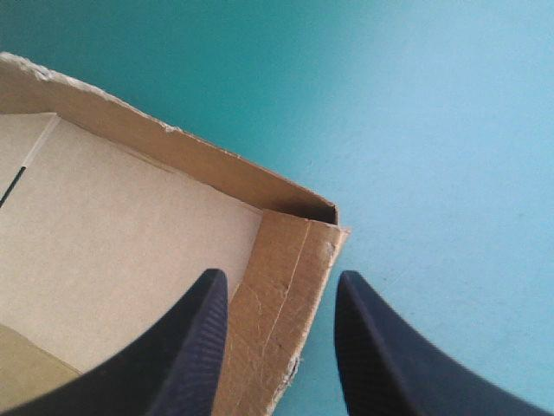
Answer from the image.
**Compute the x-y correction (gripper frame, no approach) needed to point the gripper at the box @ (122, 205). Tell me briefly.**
You'd move 12.6 cm to the left and 6.3 cm down.

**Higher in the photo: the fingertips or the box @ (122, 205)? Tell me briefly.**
The box @ (122, 205) is higher in the photo.

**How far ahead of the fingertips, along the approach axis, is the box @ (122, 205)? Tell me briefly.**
About 21.6 cm.

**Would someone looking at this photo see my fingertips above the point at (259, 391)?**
Yes.

